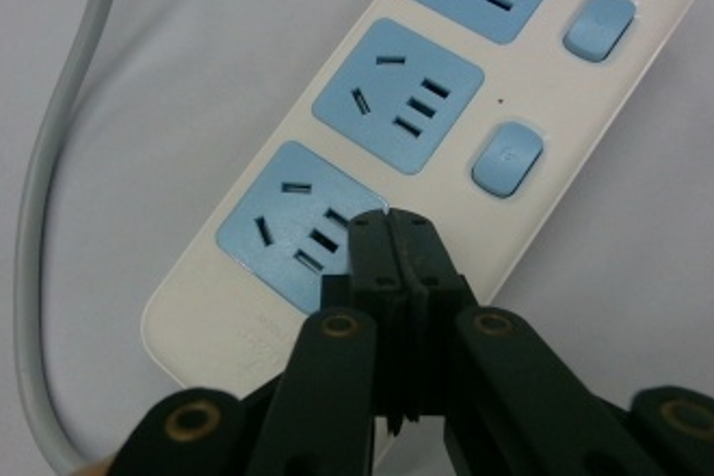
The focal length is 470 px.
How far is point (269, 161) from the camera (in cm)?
12.5
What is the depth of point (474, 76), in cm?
12.0
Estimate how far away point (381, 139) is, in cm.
12.1
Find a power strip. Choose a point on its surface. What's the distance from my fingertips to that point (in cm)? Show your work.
Where the fingertips would meet: at (388, 247), depth ≈ 11.4 cm
Power strip: at (444, 124), depth ≈ 11.9 cm
Forward = object depth - fingertip depth = 11.9 - 11.4 = 0.5 cm
Right of the fingertips ≈ 1.5 cm
Down from the fingertips ≈ -3.1 cm
Distance = √(forward² + right² + down²) = √(0.5² + 1.5² + (-3.1)²) = 3.5 cm
